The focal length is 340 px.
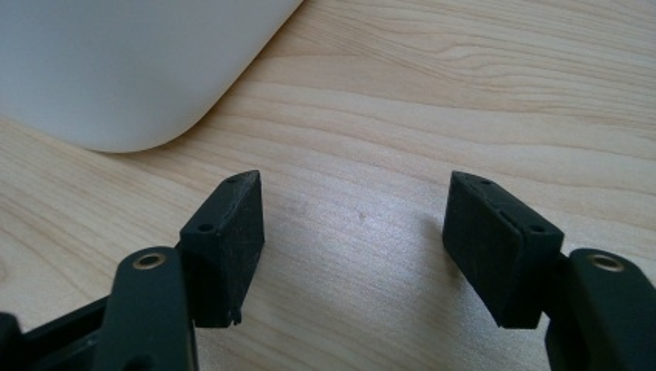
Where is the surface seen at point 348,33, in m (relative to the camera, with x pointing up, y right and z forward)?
(0.071, 0.010, 0.156)

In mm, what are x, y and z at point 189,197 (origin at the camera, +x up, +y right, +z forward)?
(-4, -47, 114)

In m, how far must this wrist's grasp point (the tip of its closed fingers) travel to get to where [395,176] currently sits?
0.019

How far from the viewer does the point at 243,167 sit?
0.394 ft

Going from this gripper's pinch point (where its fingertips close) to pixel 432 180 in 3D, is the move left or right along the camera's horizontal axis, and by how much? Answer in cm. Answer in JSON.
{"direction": "right", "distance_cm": 2.8}

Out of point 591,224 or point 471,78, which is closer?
point 591,224

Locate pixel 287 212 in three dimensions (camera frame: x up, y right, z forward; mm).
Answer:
(-9, -13, 111)

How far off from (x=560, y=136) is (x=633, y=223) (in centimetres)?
3.7

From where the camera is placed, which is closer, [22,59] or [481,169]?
[22,59]

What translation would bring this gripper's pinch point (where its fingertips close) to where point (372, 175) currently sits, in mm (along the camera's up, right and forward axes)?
(10, 7, 6)

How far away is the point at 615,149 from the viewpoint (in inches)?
4.88

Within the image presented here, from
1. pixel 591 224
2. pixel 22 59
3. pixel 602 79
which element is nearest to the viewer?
pixel 22 59

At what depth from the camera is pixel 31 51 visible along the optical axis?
3.05 inches

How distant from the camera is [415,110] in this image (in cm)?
13.3

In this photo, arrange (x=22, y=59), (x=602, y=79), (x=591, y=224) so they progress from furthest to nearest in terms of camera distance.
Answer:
1. (x=602, y=79)
2. (x=591, y=224)
3. (x=22, y=59)

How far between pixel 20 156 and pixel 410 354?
14.9 cm

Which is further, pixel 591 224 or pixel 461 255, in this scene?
pixel 591 224

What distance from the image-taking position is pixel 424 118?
131mm

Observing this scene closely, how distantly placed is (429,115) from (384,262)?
6.3 centimetres

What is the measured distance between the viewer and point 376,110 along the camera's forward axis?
133 millimetres

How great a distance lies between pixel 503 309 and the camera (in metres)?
0.068

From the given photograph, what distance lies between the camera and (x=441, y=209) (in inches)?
4.42

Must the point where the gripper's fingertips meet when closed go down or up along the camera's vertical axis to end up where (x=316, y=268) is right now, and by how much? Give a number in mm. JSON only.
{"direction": "down", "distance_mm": 19}

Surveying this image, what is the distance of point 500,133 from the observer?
12.7cm

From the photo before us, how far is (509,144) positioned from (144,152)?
5.34 inches

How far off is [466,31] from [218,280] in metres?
0.155

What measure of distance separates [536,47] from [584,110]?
3.8cm
